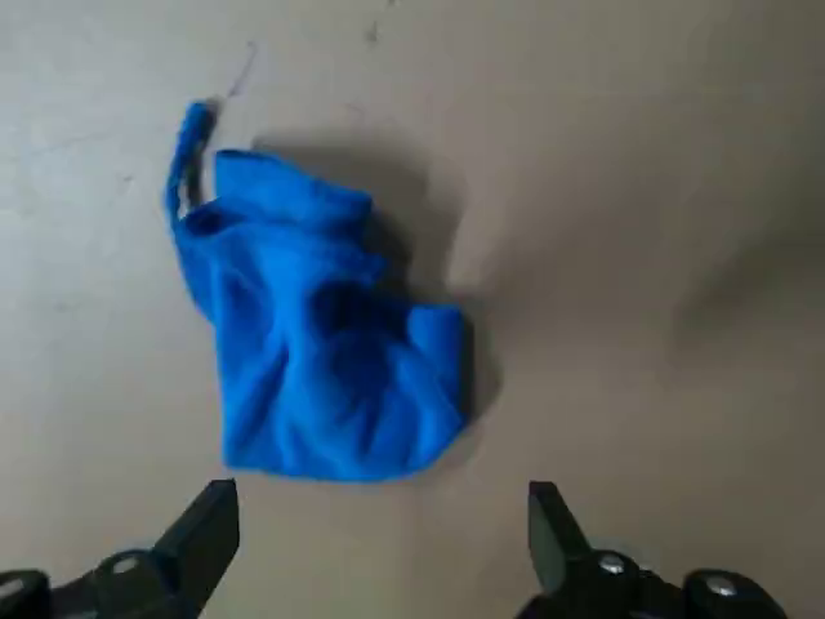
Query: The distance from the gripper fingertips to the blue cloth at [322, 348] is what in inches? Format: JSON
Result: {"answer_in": 2.0}
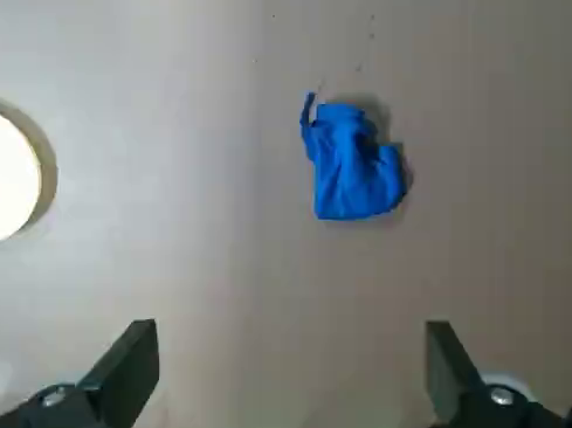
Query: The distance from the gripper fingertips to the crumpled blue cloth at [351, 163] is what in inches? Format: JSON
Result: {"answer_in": 15.2}
